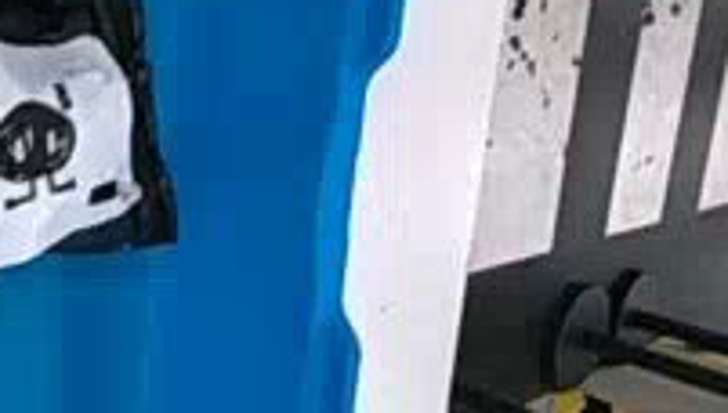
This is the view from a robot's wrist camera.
closest to lens, the surface at x=487, y=335 or the white-labelled black packet near x=9, y=157: white-labelled black packet near x=9, y=157
the surface at x=657, y=367 / the white-labelled black packet near x=9, y=157 distance (feet): 7.4
estimated depth of the surface at x=628, y=153 (feet): 8.0
the surface at x=545, y=255 or the surface at x=472, y=396 farther away: surface at x=545, y=255
point-to-point distance the surface at x=487, y=335–the surface at x=545, y=255 (feet): 1.0
distance the surface at x=628, y=153 to the surface at x=414, y=77 (feet): 7.3
dist the surface at x=472, y=396 to the surface at x=574, y=295 (feet): 2.5
